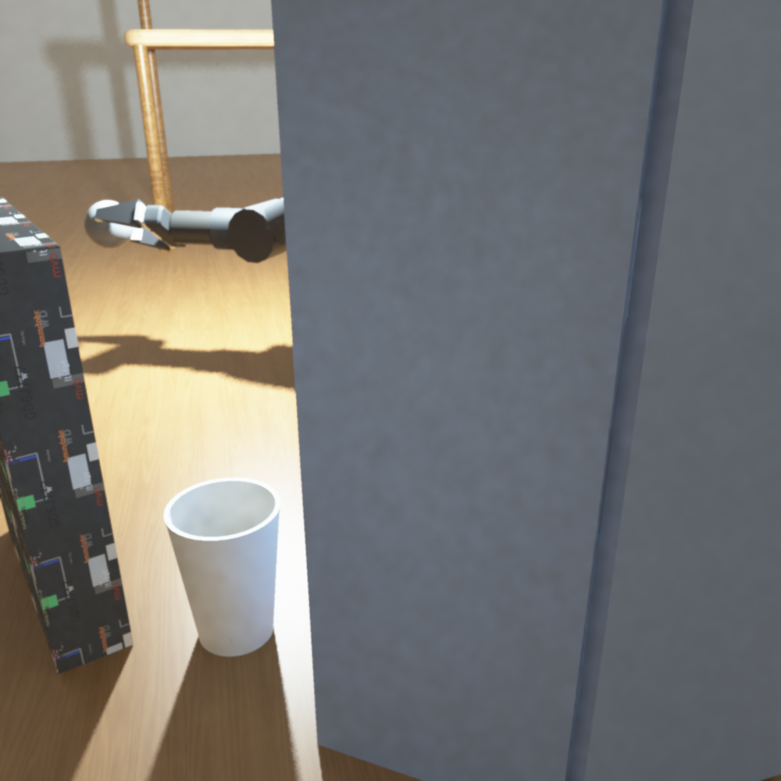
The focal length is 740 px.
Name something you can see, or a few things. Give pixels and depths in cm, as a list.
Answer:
- ball (106, 230): 100.5 cm

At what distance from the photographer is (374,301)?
336 millimetres

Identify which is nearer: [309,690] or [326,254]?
[326,254]

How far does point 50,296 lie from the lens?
1.432ft

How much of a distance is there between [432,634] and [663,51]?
0.294 meters

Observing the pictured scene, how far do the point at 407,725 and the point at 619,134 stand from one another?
1.107ft

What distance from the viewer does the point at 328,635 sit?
0.428m

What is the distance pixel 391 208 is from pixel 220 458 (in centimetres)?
54.8

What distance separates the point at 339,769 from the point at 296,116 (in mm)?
372

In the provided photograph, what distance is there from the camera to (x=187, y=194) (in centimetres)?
247.8

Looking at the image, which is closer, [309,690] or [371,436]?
[371,436]

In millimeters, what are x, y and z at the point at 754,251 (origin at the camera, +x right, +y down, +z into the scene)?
(142, -54, 291)

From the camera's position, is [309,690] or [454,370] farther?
[309,690]

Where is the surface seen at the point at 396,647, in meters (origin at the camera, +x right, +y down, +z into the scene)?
(0.003, 0.142, 0.411)

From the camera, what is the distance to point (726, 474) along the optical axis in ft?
1.095

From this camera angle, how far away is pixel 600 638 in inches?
13.99

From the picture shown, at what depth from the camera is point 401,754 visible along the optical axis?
1.452ft

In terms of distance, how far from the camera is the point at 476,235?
306mm
